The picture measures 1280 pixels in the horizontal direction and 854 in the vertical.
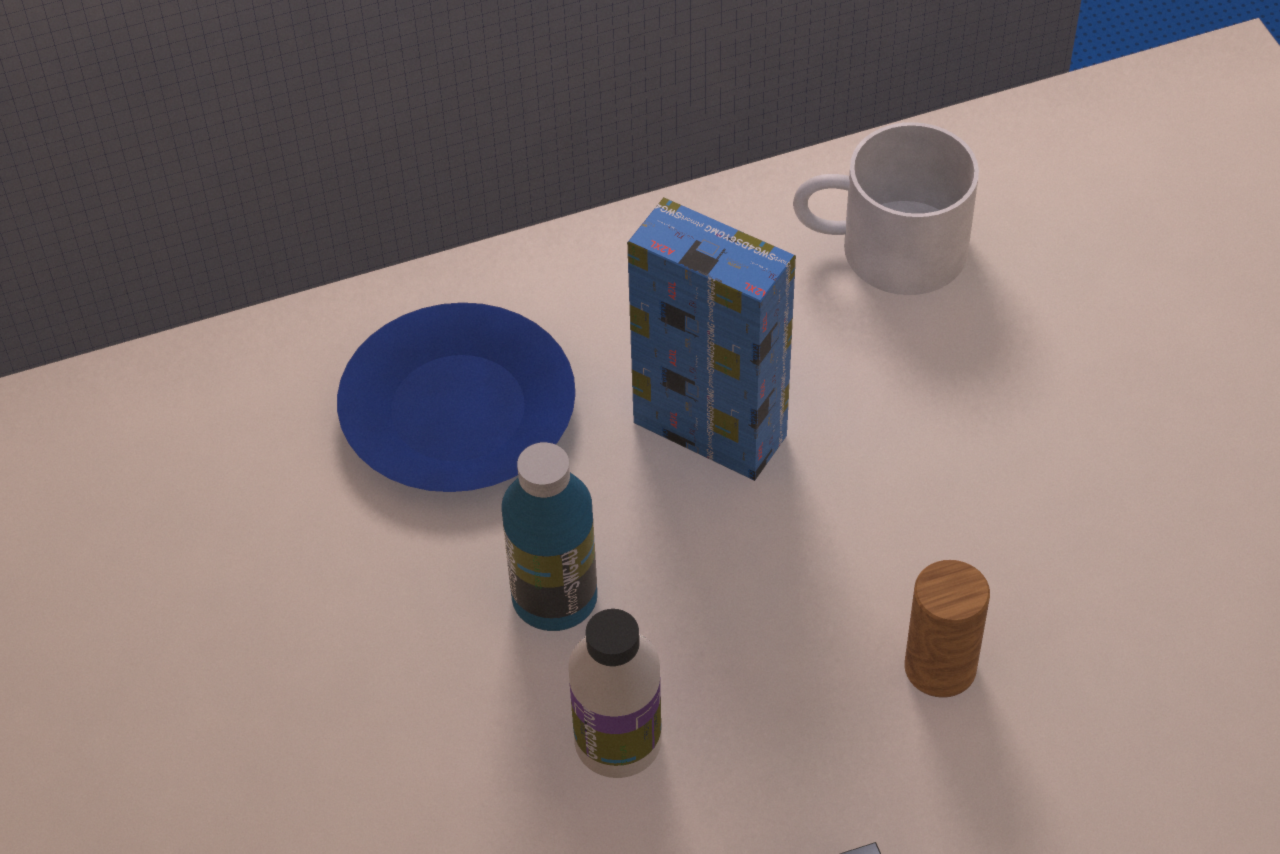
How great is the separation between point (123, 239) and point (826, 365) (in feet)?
2.080

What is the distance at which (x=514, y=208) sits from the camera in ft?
6.817

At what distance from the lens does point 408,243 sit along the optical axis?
206.4 cm

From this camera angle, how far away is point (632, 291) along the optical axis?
148.6 cm

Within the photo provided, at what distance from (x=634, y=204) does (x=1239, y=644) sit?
1.712 feet

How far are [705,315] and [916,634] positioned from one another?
0.228 m

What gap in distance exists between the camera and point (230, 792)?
1439 millimetres

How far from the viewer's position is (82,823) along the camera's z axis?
56.24 inches

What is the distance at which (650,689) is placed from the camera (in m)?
1.378

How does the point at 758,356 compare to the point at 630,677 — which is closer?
the point at 630,677

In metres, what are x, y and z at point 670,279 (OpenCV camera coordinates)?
(0.018, -0.088, 1.455)

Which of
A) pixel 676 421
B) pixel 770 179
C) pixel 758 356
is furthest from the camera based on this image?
pixel 770 179

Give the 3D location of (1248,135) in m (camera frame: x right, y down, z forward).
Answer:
(0.436, -0.209, 1.741)

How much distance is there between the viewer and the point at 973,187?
160.9 centimetres

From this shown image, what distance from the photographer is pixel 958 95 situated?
2.172 metres

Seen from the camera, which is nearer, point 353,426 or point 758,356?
point 758,356

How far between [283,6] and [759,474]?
545 mm
